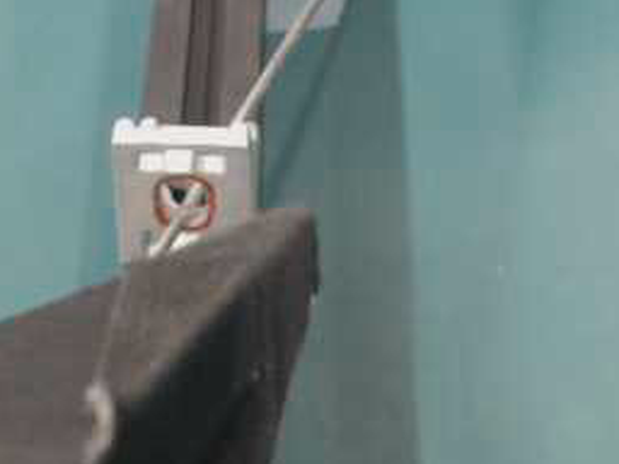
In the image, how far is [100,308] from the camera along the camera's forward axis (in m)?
0.110

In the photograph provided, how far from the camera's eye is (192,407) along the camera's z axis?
103mm

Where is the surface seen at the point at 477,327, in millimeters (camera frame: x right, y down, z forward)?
(30, 17, 279)

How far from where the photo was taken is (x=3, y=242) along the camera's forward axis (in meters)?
0.288

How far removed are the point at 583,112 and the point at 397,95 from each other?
38 millimetres

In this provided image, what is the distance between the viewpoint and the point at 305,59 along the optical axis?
1.058 feet

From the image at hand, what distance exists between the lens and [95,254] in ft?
0.942

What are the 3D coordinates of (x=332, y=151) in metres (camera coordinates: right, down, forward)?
(0.004, -0.016, 0.306)

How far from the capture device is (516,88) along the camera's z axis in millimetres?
318

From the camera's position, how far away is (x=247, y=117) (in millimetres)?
260

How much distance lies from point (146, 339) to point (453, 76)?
22.5 cm

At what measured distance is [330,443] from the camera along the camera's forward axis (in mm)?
263

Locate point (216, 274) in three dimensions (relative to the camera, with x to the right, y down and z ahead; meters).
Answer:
(-0.007, 0.003, 0.120)

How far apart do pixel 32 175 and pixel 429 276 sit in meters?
0.076

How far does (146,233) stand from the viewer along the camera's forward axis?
0.767ft
